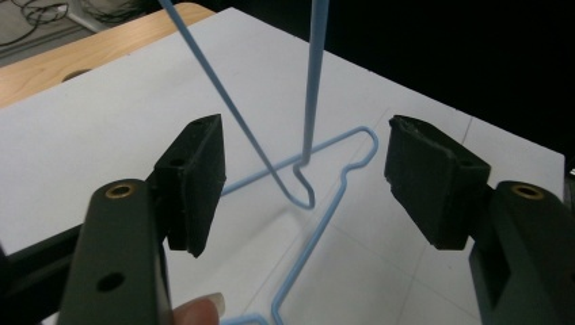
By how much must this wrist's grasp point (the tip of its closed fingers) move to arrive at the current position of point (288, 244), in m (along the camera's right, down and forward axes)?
(-0.004, 0.069, 0.125)

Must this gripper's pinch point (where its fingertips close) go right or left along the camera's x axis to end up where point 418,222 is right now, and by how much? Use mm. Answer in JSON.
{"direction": "right", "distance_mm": 38}

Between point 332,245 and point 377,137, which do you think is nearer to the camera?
point 332,245

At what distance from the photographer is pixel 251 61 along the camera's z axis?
0.388 m

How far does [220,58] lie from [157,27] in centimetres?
14.5

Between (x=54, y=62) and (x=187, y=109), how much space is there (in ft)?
0.653

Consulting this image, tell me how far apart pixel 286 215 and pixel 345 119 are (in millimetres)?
145

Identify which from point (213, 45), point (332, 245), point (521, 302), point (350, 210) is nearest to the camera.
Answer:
point (521, 302)

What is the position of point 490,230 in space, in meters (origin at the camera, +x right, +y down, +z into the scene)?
(0.051, 0.017, 0.074)

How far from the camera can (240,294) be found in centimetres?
20.5

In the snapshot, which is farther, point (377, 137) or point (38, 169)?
point (377, 137)

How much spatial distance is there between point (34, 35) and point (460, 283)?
6.363 feet

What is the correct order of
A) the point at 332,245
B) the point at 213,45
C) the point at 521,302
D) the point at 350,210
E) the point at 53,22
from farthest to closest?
the point at 53,22 > the point at 213,45 > the point at 350,210 > the point at 332,245 > the point at 521,302

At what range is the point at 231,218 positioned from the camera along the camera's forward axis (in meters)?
0.240

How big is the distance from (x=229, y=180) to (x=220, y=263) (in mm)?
75

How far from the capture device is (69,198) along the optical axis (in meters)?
0.232

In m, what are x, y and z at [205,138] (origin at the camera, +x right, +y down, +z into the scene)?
(-0.026, -0.007, 0.092)

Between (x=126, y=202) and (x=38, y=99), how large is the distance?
0.317 m

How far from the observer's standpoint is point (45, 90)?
0.331 meters

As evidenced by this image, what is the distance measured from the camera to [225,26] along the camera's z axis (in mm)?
437

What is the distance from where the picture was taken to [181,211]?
79 mm

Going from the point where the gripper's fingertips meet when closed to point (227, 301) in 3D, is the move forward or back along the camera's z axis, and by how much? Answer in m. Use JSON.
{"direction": "forward", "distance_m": 0.093}

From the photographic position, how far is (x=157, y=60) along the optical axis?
1.187 feet

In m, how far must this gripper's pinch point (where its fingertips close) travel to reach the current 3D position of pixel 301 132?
0.210

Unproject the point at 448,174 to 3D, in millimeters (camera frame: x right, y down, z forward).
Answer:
(45, 3, 82)

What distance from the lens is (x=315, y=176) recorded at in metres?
0.280

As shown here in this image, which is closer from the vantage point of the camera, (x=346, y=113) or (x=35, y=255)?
(x=35, y=255)
